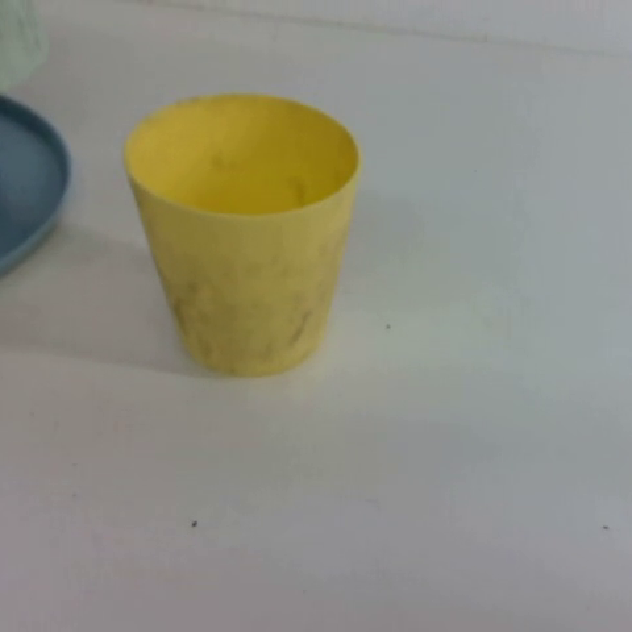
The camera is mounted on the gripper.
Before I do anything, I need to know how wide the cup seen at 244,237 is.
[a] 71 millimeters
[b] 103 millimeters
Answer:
a
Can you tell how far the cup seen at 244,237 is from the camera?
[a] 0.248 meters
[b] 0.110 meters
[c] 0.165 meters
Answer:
a
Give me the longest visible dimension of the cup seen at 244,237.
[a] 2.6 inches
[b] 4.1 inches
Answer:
b
